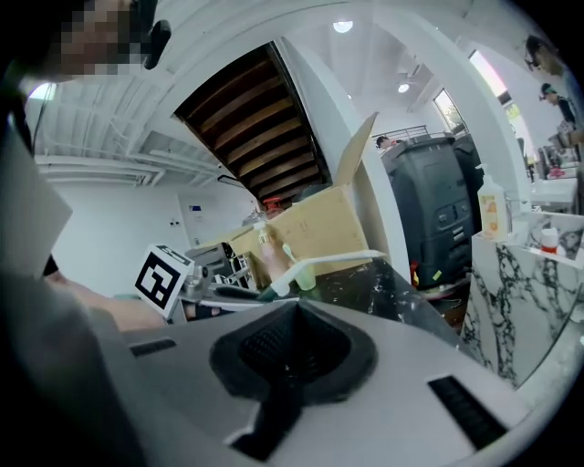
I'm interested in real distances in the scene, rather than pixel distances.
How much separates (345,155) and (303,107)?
1.579 metres

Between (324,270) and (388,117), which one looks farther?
(388,117)

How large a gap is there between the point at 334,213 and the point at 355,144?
0.962 ft

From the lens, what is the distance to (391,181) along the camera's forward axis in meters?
0.745

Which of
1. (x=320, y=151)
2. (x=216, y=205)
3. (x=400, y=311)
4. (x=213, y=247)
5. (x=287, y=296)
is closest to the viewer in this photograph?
(x=400, y=311)

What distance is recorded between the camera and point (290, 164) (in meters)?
2.013

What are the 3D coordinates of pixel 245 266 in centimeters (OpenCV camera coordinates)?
(-19.7, 13.6, 51.1)

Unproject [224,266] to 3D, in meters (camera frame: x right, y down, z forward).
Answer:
(-0.508, 0.245, 0.886)

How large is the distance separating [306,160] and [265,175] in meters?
0.688

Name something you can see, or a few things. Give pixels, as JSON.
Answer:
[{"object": "blade", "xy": [338, 258]}]

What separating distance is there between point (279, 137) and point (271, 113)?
336mm

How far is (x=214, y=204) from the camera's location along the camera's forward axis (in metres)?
2.968

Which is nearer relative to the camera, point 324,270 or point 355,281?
point 355,281

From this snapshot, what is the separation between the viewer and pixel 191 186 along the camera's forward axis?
2420 mm

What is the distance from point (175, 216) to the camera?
6.548ft

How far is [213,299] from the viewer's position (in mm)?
157

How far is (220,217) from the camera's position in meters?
3.046

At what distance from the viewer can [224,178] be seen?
2.723 m
